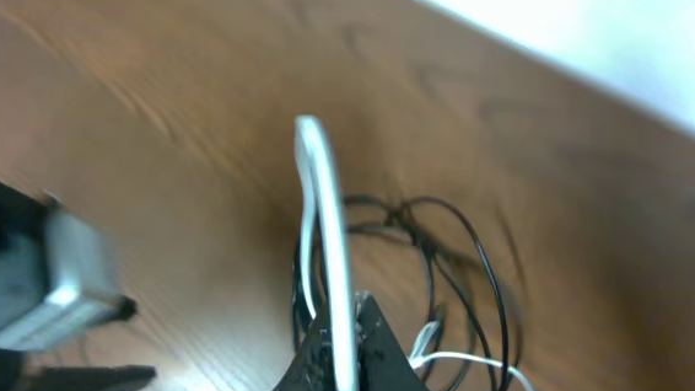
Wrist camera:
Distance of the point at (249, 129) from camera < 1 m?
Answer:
yes
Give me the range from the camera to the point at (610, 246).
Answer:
0.429 m.
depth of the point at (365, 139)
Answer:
I'd estimate 0.475 m.
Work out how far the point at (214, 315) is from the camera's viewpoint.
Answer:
Its depth is about 0.417 m.
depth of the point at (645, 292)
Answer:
0.414 m or so.
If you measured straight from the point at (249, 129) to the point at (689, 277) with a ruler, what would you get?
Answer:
My estimate is 0.505 m.
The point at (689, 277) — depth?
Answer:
Close to 0.418 m.
